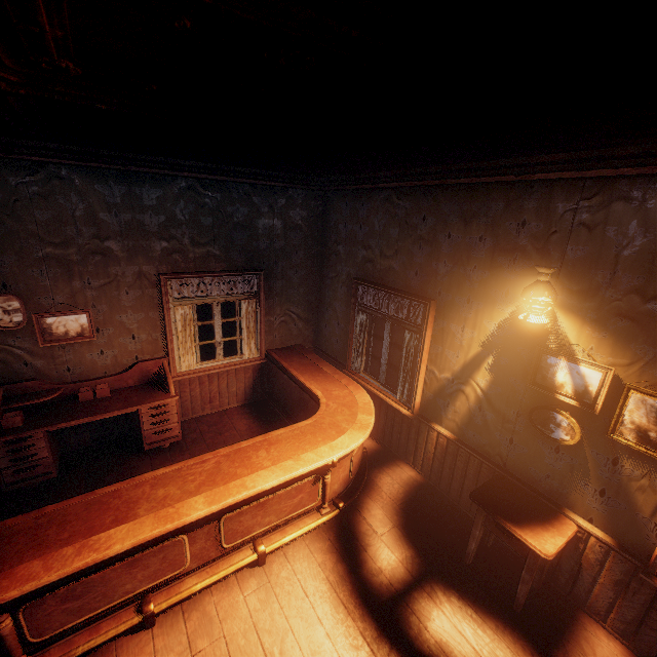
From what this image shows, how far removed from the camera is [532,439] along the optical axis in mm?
3289

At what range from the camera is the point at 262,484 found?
120 inches

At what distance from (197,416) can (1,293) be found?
305 centimetres

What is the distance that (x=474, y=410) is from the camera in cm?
379

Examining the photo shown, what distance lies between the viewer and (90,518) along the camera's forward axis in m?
2.63

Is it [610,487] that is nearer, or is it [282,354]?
[610,487]

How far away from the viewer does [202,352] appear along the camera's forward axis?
10.0 meters

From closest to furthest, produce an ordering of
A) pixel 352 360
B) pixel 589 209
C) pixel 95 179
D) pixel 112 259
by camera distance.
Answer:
pixel 589 209 → pixel 95 179 → pixel 112 259 → pixel 352 360

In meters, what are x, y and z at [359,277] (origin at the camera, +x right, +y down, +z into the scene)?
(0.49, -0.80, 5.18)

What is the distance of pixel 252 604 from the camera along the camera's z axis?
2982mm

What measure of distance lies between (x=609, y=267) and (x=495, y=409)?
172 centimetres

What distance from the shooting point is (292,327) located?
20.3 ft

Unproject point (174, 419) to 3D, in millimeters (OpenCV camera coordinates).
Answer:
(-2223, 1307, 4727)

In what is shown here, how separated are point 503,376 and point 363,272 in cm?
249

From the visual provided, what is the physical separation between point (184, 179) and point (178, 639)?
16.4 ft

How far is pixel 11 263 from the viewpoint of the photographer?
379cm

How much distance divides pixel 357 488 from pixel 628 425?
2.81 m

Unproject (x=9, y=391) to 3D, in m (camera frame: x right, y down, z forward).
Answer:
(-3.93, 0.78, 4.05)

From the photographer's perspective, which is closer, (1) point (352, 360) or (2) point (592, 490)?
(2) point (592, 490)

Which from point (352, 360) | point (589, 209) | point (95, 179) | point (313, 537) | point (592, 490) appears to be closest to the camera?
point (589, 209)

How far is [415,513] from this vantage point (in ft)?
13.1

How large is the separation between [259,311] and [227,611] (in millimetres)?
3924

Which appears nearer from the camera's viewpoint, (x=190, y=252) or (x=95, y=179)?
(x=95, y=179)
